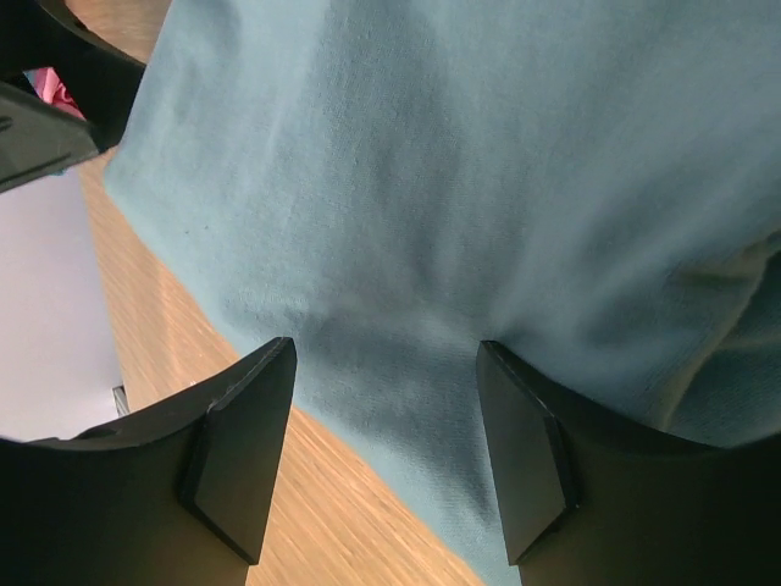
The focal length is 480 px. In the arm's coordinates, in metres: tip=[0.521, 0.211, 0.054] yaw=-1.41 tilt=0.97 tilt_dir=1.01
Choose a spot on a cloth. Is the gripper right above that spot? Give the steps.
Cloth: at (386, 183)
Where the gripper would land: (428, 333)
Offset right in the image ≈ -0.014 m
Offset up in the image ≈ 0.049 m
Image right, in the arm's axes = (cos(yaw), sin(yaw)) = (cos(-1.41), sin(-1.41)) = (0.160, -0.987)
Image up, in the arm's axes = (-sin(yaw), cos(yaw)) = (0.987, 0.160)
Move = offset right × image right + offset up × image up = -0.014 × (0.160, -0.987) + 0.049 × (0.987, 0.160) = (0.046, 0.022) m
New position = tip + move = (0.521, 0.211) + (0.046, 0.022) = (0.567, 0.233) m
Length of the move = √(0.046² + 0.022²) = 0.051 m
Lined up (within 0.02 m)? 0.051 ≥ 0.02, so no
